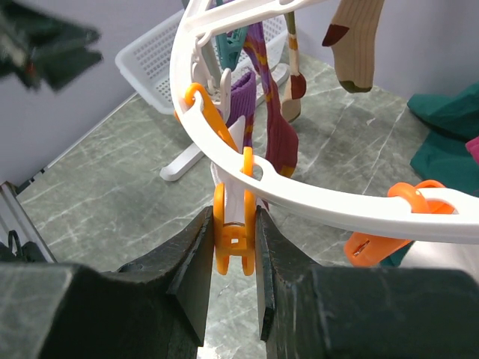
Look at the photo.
In a coordinate system for this image where y increases upward, would the orange plastic clip seen at (367, 243) get a higher y value than the teal clip seen at (228, 45)?
=> no
Looking at this photo, which side of the teal clip seen at (228, 45) holds the orange plastic clip seen at (367, 243), left or right?
=> right
Working right-to-left across the frame, which of the teal clip seen at (228, 45) and the orange plastic clip seen at (367, 243) gets handled last, the teal clip seen at (228, 45) or the orange plastic clip seen at (367, 243)?
=> the teal clip
Which direction should the orange plastic clip seen at (367, 243) be pushed, toward the camera or away from the camera, so it ends up the same distance from the lens as the teal clip seen at (228, 45)?
=> away from the camera
